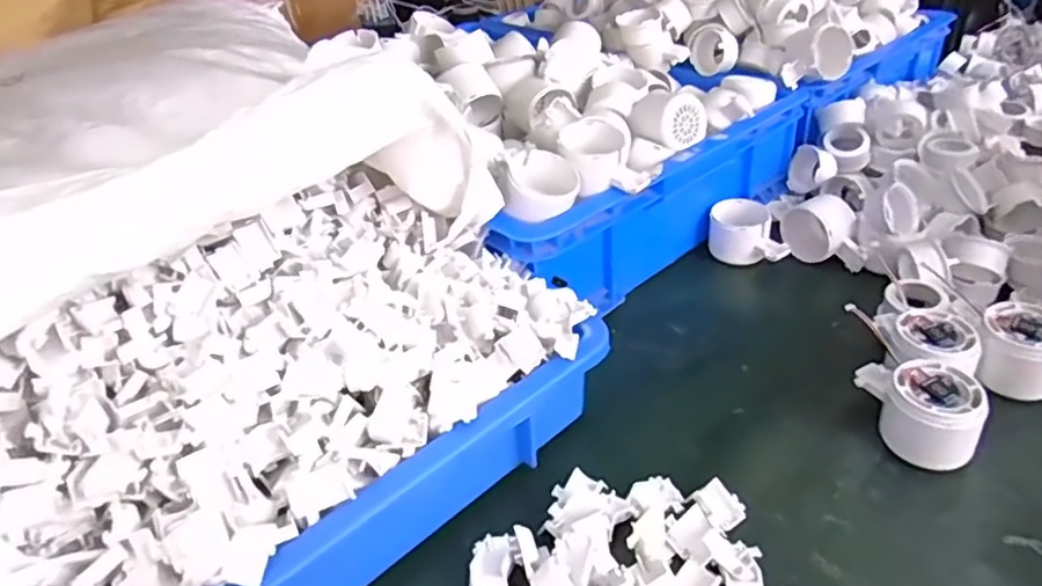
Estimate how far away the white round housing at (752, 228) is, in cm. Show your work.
Edge pixels: (708, 248), (789, 249)
Physical size ≈ 8.2 cm
Apparent size = √((789 - 708)² + (249 - 248)²) = 81 px
Focal length ≈ 680 px
Depth = focal length · physical size / apparent size = 680 · 8.2 / 81 = 68.8 cm
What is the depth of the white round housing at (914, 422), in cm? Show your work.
Edge pixels: (855, 384), (980, 384)
Physical size ≈ 8.7 cm
Apparent size = 980 - 855 = 125 px
Depth = focal length · physical size / apparent size = 680 · 8.7 / 125 = 47.3 cm
